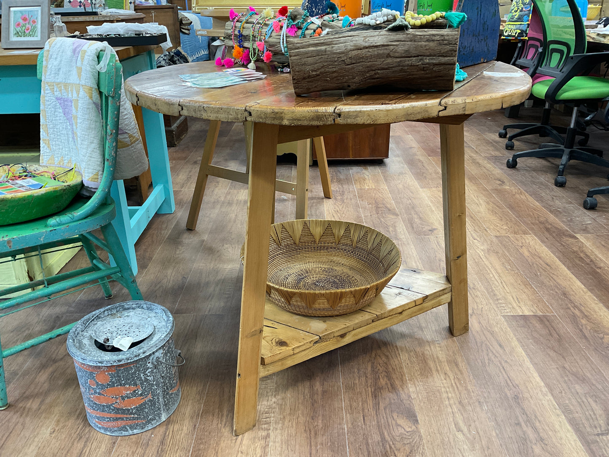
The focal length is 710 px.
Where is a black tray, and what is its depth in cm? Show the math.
Pixel: (124, 39)
Edge pixels: (68, 36), (166, 39)
Apparent span = √((166 - 68)² + (39 - 36)²) = 98 px
Actual span ≈ 32.9 cm
Distance from the camera = focal length × actual span / apparent span = 710 × 32.9 / 98 = 238.4 cm
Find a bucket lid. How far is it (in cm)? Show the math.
Pixel: (118, 329)
Edge pixels: (68, 347), (173, 318)
Apparent span = √((173 - 68)² + (347 - 318)²) = 109 px
Actual span ≈ 25.7 cm
Distance from the camera = focal length × actual span / apparent span = 710 × 25.7 / 109 = 167.4 cm
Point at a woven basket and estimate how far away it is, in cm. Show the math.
Pixel: (328, 265)
Edge pixels: (268, 269), (400, 262)
Apparent span = √((400 - 268)² + (269 - 262)²) = 132 px
Actual span ≈ 37.7 cm
Distance from the camera = focal length × actual span / apparent span = 710 × 37.7 / 132 = 202.8 cm
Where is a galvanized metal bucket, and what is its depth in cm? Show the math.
Pixel: (130, 370)
Edge pixels: (122, 303), (131, 433)
Apparent span = √((131 - 122)² + (433 - 303)²) = 130 px
Actual span ≈ 30.5 cm
Distance from the camera = focal length × actual span / apparent span = 710 × 30.5 / 130 = 166.6 cm
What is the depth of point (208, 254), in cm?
248.1
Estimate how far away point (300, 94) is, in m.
1.472
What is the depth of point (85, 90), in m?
1.792
